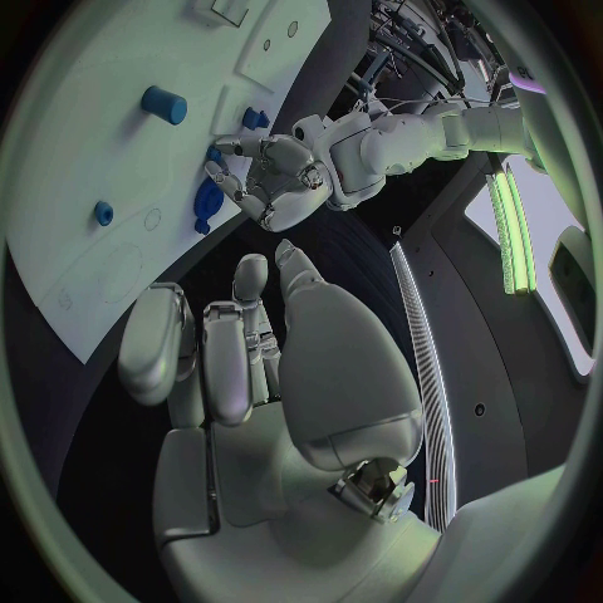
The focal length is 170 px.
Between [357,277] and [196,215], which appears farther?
[357,277]

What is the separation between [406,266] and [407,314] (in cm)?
74.2

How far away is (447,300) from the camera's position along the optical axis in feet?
5.210

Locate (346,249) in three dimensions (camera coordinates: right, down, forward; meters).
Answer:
(0.490, -0.410, 1.611)

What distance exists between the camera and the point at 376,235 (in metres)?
2.734

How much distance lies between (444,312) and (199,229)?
2.386 meters

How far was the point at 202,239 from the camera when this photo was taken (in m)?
0.298

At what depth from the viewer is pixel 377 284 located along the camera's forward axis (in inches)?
69.01

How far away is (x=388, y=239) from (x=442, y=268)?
1180mm

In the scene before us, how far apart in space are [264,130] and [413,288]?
2602mm

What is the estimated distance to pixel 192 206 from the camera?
21.0 centimetres

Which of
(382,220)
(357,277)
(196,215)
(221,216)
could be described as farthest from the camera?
(382,220)

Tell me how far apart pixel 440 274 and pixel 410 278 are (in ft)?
1.660

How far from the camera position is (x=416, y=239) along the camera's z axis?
2398 mm

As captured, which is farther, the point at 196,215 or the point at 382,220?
the point at 382,220

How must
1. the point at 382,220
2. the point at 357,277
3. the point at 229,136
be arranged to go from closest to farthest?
1. the point at 229,136
2. the point at 357,277
3. the point at 382,220

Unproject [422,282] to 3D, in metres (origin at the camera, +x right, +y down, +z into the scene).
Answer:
(1.826, -0.218, 2.044)

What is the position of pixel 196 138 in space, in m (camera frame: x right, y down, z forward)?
(-0.116, -0.150, 0.140)

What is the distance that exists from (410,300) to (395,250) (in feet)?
3.375

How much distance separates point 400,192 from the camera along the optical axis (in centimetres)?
233.0

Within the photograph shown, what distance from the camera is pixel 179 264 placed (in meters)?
0.255

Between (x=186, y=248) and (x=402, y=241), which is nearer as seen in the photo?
(x=186, y=248)

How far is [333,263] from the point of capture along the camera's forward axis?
1.334 metres
